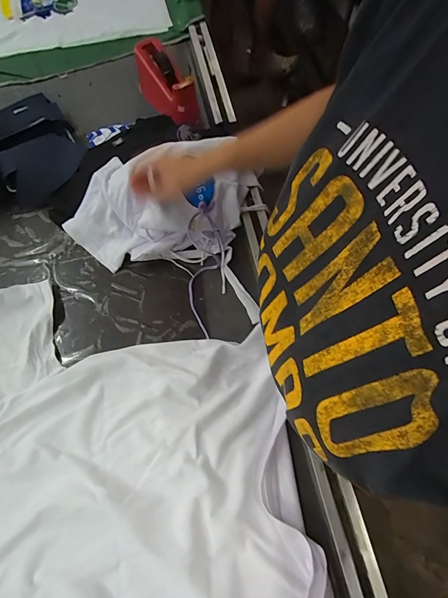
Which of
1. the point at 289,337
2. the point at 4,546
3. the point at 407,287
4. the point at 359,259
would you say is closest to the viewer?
the point at 407,287

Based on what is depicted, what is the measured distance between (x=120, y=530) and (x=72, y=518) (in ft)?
0.255

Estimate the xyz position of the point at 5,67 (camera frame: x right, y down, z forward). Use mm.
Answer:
(-596, -631, 836)

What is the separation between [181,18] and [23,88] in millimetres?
500

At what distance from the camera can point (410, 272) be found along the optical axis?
18.5 centimetres

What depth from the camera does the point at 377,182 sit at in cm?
21.0

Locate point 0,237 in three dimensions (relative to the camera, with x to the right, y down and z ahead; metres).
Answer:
(-0.473, -0.131, 0.647)

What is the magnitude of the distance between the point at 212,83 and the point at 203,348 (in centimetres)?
69.2

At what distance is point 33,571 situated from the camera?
1.499 feet

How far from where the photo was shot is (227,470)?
492 mm

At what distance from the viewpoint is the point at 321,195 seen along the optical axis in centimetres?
25.6

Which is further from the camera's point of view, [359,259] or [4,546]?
[4,546]

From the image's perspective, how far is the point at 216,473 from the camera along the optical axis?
1.614 ft

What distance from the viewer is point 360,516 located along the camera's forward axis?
465 millimetres

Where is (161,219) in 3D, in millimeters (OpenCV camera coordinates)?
(-114, -144, 557)

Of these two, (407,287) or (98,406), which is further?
(98,406)

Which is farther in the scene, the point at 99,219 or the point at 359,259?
the point at 99,219

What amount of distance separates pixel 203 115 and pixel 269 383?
2.093 ft

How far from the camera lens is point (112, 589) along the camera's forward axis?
44.8 centimetres

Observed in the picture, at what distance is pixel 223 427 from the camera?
0.517 meters

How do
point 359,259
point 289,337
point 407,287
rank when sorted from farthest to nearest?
point 289,337 → point 359,259 → point 407,287

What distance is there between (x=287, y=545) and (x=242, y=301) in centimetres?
38.6

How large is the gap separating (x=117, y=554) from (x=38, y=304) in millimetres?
451
